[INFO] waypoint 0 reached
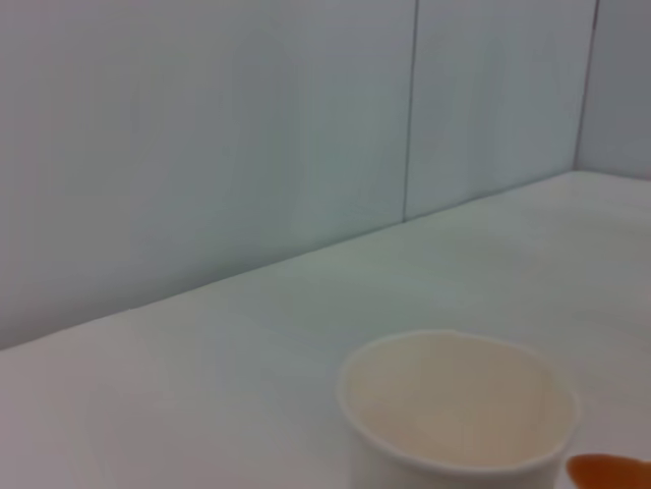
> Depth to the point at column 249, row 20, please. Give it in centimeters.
44.2 cm
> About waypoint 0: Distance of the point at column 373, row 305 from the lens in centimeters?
43.2 cm
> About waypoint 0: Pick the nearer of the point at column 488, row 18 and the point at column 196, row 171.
the point at column 196, row 171
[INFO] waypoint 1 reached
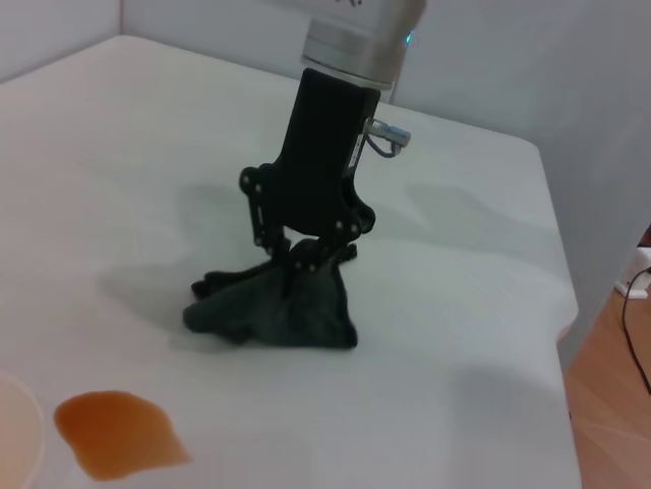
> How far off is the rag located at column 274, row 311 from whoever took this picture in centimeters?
40.9 cm
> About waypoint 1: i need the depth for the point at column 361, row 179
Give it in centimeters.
63.5 cm
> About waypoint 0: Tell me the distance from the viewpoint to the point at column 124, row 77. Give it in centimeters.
39.1 cm
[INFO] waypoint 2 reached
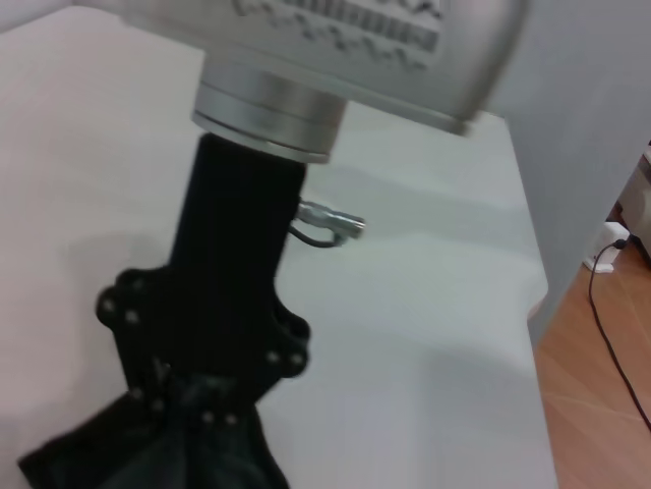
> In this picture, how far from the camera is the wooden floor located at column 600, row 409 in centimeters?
145.3 cm
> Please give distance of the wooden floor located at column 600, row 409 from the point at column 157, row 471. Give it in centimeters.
143.0 cm
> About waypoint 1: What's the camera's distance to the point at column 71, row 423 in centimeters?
32.2 cm
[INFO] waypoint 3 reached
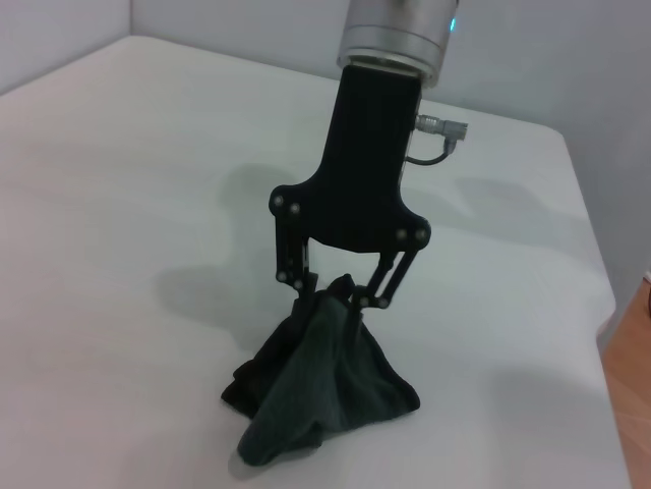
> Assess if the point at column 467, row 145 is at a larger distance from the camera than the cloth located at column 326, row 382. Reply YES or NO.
YES
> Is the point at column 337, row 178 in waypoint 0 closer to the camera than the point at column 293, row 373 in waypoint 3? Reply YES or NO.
NO
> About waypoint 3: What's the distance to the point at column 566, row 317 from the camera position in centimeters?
46.4 cm
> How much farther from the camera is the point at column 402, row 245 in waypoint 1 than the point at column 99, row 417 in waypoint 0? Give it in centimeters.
23.7 cm
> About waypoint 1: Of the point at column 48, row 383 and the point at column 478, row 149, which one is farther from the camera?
the point at column 478, row 149
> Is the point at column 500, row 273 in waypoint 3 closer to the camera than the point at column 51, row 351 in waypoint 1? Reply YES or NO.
NO
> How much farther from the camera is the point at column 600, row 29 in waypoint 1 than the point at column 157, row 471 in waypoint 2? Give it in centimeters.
50.0 cm
